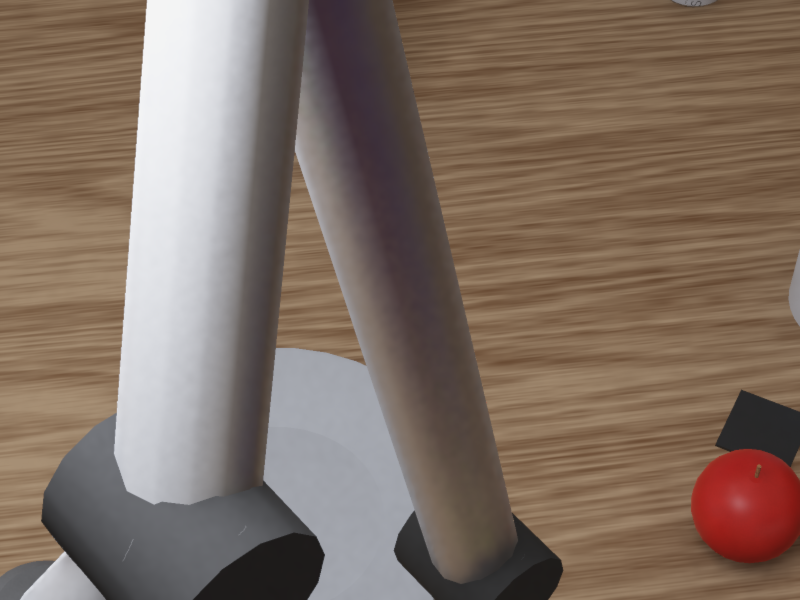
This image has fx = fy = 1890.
* **the tile at x=761, y=427 camera range:** 1.2 m
* **farther one between the spot at pixel x=176, y=278 and the spot at pixel x=564, y=267:** the spot at pixel x=564, y=267
* **the spot at pixel x=296, y=168 depth (from camera):** 1.4 m
* **the spot at pixel x=661, y=183 range from camera:** 1.3 m
* **distance from camera to the spot at pixel x=118, y=257:** 1.3 m
* **the spot at pixel x=295, y=443 observed depth:** 1.2 m
